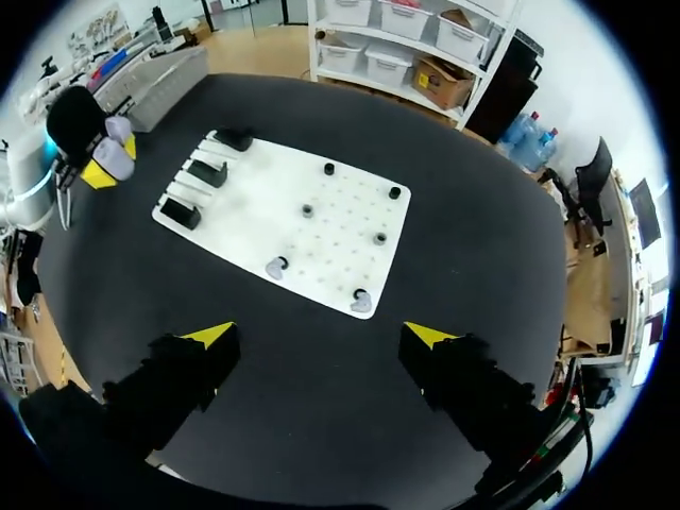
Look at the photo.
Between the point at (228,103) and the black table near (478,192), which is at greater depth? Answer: My answer is the point at (228,103).
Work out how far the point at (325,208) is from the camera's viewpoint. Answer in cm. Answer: I'd estimate 23.8 cm.
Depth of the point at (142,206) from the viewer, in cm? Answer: The camera is 24.2 cm from the point at (142,206).
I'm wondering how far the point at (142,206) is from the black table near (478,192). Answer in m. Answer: It comes to 0.482 m.
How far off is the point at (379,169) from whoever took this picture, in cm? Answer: Roughly 26.2 cm.
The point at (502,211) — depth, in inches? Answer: Maybe 9.9 in.
